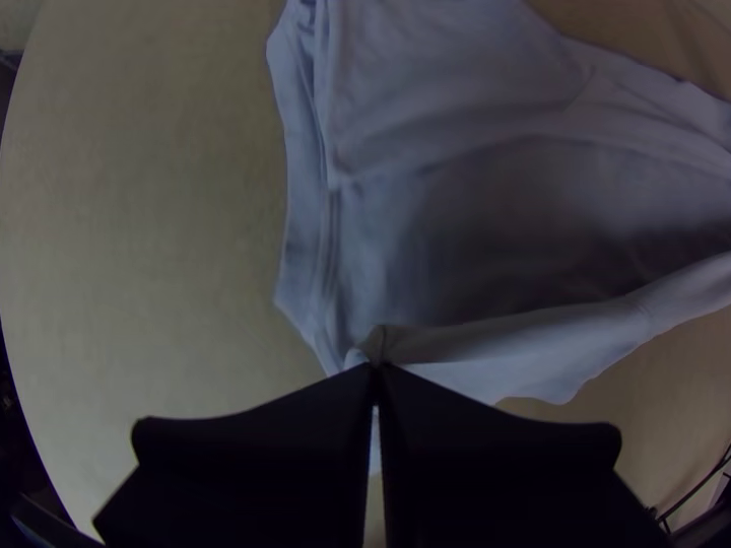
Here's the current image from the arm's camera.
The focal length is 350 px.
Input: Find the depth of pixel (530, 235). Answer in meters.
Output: ~0.200m
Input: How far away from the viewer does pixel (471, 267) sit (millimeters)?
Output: ~198mm
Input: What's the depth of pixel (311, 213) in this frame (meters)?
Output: ~0.194m
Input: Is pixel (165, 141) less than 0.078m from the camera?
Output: no
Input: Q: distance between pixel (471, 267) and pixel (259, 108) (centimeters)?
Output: ~16.5cm
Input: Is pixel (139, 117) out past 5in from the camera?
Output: yes
